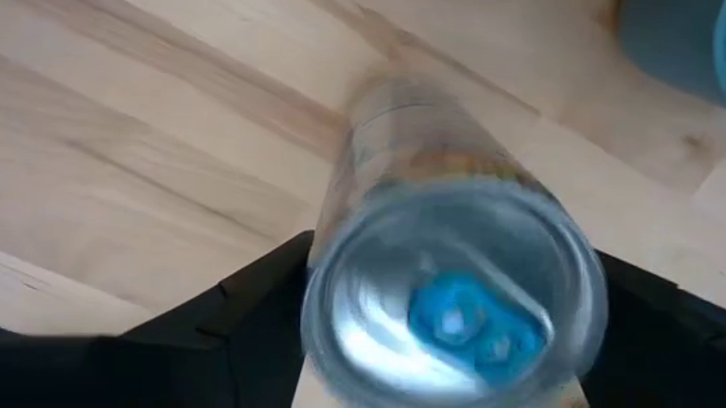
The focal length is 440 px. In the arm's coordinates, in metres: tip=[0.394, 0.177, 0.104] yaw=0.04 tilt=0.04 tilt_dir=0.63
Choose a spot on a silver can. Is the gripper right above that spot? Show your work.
Silver can: at (456, 318)
Going straight down, the gripper lands at: (431, 242)
Error right in the image ~ -0.001 m
Error up in the image ~ 0.007 m (as if seen from straight overhead; perspective puts the point's pixel below the landing spot)
Image right, in the arm's axes = (cos(yaw), sin(yaw)) = (cos(0.04), sin(0.04)) = (0.999, 0.040)
Image up, in the arm's axes = (-sin(yaw), cos(yaw)) = (-0.040, 0.999)
Move = error right * image right + error up * image up = -0.001 * (0.999, 0.040) + 0.007 * (-0.040, 0.999) = (-0.001, 0.007) m
New position = tip + move = (0.394, 0.177) + (-0.001, 0.007) = (0.393, 0.184) m
Distance to move = sqrt((-0.001)**2 + 0.007**2) = 0.007 m
Lined up (within 0.02 m)? 0.007 < 0.02, so yes
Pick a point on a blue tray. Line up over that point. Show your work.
Blue tray: at (719, 11)
Going straight down, the gripper lands at: (431, 242)
Error right in the image ~ 0.084 m
Error up in the image ~ 0.056 m
Image right, in the arm's axes = (cos(yaw), sin(yaw)) = (cos(0.04), sin(0.04)) = (0.999, 0.040)
Image up, in the arm's axes = (-sin(yaw), cos(yaw)) = (-0.040, 0.999)
Move = error right * image right + error up * image up = 0.084 * (0.999, 0.040) + 0.056 * (-0.040, 0.999) = (0.082, 0.059) m
New position = tip + move = (0.394, 0.177) + (0.082, 0.059) = (0.476, 0.236) m
Distance to move = sqrt(0.082**2 + 0.059**2) = 0.101 m
Lined up already (within 0.02 m)? 0.101 >= 0.02, so no
